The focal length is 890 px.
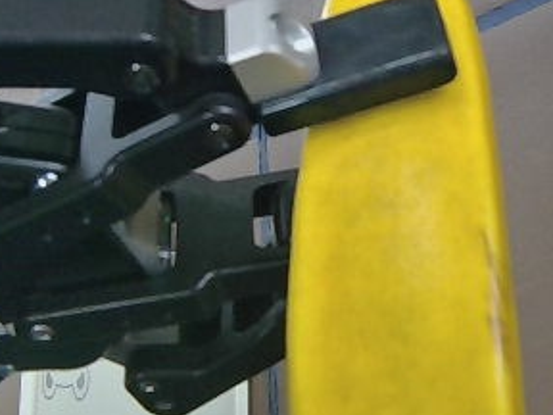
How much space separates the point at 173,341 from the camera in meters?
0.24

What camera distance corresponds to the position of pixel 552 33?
425 millimetres

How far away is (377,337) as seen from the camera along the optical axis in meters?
0.15

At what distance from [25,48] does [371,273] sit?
74 mm

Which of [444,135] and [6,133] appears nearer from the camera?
[444,135]

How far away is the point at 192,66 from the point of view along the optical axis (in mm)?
168

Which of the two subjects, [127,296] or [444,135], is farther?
[127,296]

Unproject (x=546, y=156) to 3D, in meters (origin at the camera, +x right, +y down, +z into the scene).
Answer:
(0.131, -0.024, 0.424)

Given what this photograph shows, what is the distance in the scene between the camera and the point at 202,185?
0.24m

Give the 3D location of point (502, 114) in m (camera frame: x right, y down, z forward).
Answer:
(0.116, -0.048, 0.448)

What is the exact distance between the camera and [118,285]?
20.8cm

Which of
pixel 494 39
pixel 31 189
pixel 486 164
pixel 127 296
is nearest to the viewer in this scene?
pixel 486 164

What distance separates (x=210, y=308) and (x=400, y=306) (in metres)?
0.07

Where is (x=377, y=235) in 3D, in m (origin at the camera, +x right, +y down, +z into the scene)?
(0.018, 0.005, 0.158)

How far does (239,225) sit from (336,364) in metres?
0.08

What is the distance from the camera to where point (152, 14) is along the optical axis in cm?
16.5

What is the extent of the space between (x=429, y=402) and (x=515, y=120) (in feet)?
1.05

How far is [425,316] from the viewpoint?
5.85 inches

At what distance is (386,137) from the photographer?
0.548ft

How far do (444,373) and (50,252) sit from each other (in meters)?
0.09

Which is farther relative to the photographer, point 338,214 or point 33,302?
point 33,302

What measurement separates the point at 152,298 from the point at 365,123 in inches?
2.65

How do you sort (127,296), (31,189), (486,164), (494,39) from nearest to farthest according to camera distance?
(486,164)
(31,189)
(127,296)
(494,39)
